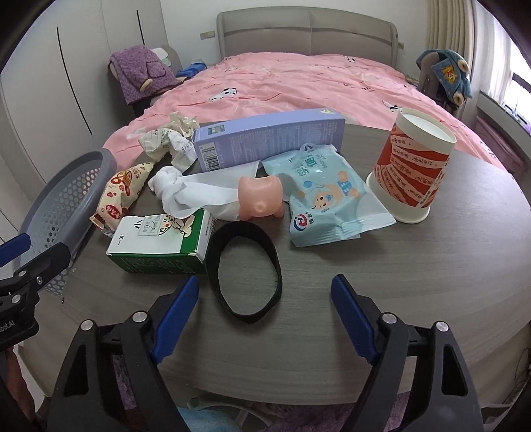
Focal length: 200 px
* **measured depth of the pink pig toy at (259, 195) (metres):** 0.126
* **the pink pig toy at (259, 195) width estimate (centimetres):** 2.8
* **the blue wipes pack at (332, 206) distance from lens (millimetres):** 130
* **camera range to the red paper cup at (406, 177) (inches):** 4.9
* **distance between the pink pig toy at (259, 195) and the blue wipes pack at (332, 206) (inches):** 1.9
